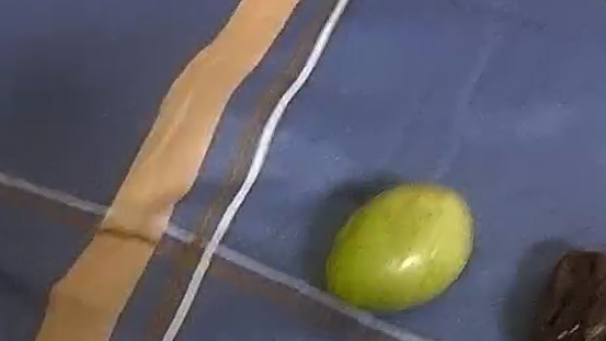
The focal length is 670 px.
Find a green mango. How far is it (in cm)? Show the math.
Position in the image: (400, 247)
Opposite edges: (365, 309), (439, 185)
Size in pixels = √((439 − 365)² + (309 − 185)²) = 144 px
Actual size ≈ 4.7 cm
Distance from the camera = focal length × actual size ÷ size in pixels = 670 × 4.7 ÷ 144 = 21.9 cm
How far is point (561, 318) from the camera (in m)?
0.207
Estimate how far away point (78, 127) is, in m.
0.264
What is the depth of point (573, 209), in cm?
25.2
